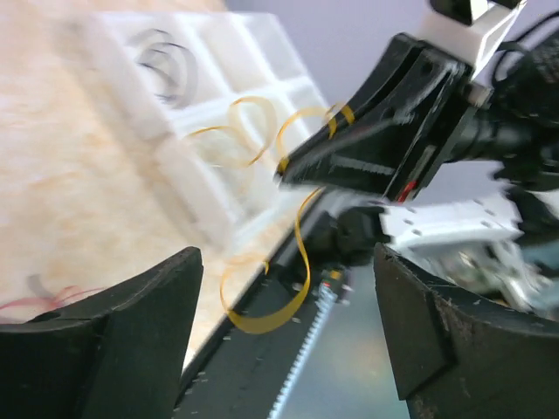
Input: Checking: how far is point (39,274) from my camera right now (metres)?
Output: 0.331 m
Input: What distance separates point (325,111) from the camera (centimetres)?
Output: 67.0 cm
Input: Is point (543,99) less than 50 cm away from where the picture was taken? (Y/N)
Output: Y
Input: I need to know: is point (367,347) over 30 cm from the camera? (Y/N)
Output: Y
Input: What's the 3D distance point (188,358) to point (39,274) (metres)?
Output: 0.185 m
